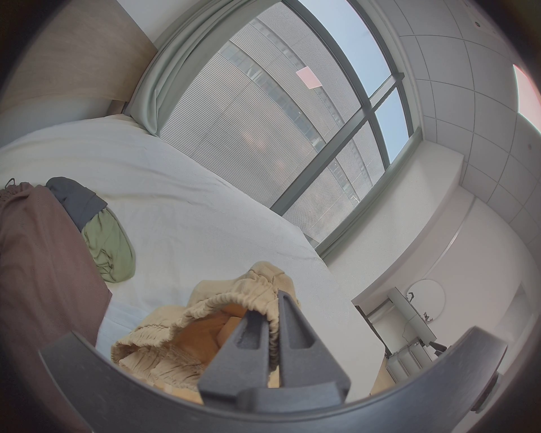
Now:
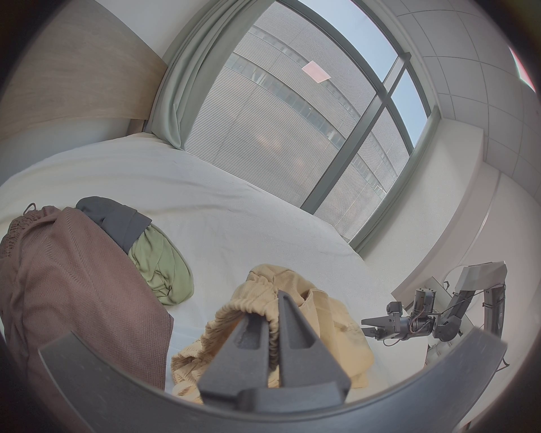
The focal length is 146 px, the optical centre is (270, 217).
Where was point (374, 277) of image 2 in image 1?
[334, 282]
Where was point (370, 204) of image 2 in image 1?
[340, 212]
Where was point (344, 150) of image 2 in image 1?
[322, 155]
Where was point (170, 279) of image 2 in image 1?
[112, 259]
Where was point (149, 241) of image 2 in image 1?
[100, 222]
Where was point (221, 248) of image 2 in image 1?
[169, 238]
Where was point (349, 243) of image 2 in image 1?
[316, 246]
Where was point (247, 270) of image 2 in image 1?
[191, 261]
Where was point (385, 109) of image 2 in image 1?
[366, 123]
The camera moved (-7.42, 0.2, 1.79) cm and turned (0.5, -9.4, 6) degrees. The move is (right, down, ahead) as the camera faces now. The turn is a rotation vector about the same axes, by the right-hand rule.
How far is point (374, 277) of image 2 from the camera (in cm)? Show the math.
In image 1: (334, 282)
Lens distortion: too large to triangulate
Estimated depth ≈ 89.7 cm
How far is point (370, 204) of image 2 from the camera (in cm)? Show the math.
In image 1: (340, 212)
Lens distortion: too large to triangulate
Estimated depth ≈ 171.5 cm
